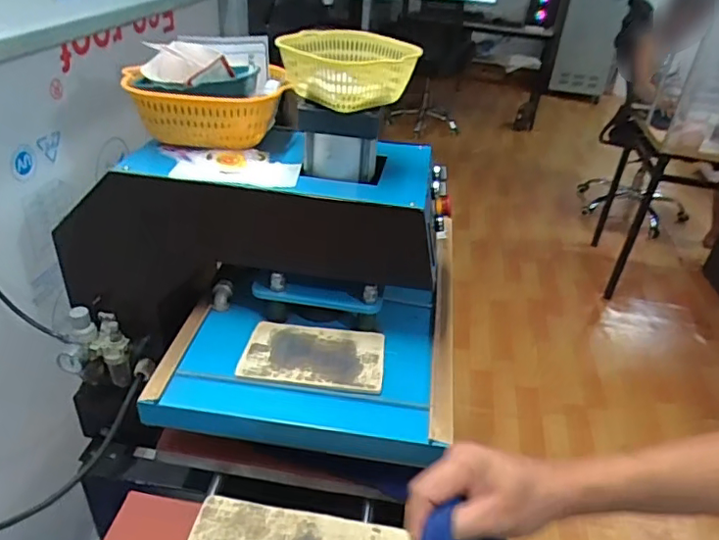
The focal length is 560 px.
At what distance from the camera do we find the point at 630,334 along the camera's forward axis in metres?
2.233

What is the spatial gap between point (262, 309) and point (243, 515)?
0.983 feet

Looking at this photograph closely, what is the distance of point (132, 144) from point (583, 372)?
5.721 feet

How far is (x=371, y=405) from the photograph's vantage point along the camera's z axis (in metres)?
0.740

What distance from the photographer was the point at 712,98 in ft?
7.305

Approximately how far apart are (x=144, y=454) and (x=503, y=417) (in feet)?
4.197

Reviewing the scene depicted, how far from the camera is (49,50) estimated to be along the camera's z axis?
0.919 metres

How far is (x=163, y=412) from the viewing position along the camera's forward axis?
0.732 m

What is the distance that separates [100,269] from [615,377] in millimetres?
1835

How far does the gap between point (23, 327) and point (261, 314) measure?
39.2cm

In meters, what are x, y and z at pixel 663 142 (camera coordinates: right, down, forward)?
(1.108, -0.464, 2.039)

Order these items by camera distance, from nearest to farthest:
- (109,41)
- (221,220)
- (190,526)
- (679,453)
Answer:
(679,453)
(190,526)
(221,220)
(109,41)

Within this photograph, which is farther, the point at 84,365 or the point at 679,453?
the point at 84,365

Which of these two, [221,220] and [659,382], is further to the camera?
[659,382]

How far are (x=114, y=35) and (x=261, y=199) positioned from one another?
61.2 cm

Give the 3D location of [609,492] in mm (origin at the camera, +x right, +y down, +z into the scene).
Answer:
(191, 170, 428)

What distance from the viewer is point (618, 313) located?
2.303 metres

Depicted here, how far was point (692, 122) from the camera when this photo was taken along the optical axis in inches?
84.17

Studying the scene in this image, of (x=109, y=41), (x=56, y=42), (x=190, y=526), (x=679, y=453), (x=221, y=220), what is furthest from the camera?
(x=109, y=41)

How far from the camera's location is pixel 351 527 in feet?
2.281

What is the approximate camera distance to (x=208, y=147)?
830 millimetres

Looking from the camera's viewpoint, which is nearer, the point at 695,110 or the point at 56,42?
the point at 56,42

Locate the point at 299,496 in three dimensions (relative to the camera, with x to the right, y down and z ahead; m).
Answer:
(-0.092, 0.345, 0.852)
